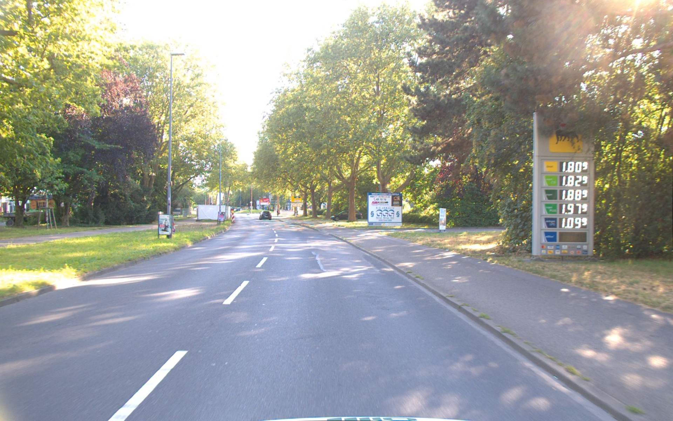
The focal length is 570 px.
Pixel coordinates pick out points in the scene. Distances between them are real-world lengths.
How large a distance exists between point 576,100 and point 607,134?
2293 mm

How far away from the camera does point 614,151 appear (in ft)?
56.6

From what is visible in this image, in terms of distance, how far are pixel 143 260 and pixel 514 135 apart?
1301 cm

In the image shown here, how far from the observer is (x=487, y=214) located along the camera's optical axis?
140 feet

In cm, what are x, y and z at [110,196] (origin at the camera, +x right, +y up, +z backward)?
(-1889, 83, -4613)

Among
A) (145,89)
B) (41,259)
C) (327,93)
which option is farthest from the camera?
(145,89)

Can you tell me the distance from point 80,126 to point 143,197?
1740 cm

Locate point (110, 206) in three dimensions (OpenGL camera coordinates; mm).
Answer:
(-21036, 26, -51418)

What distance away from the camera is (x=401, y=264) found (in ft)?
54.4

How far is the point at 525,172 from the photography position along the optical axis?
790 inches

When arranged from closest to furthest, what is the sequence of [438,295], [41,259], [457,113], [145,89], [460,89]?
1. [438,295]
2. [41,259]
3. [457,113]
4. [460,89]
5. [145,89]

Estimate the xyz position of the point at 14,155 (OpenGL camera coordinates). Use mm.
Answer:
(-14493, 2154, -25066)

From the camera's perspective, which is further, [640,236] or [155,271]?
[640,236]

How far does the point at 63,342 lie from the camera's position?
21.5ft

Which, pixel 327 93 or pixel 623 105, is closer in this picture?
pixel 623 105

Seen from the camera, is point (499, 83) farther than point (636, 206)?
No

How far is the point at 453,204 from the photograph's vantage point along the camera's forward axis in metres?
44.1

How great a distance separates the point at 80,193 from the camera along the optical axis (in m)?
47.7

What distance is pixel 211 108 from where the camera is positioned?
196ft

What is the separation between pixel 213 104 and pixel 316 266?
47.6 metres

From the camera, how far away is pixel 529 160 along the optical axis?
17906 millimetres

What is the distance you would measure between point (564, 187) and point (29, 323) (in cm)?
1322

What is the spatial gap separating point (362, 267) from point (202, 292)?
615 cm
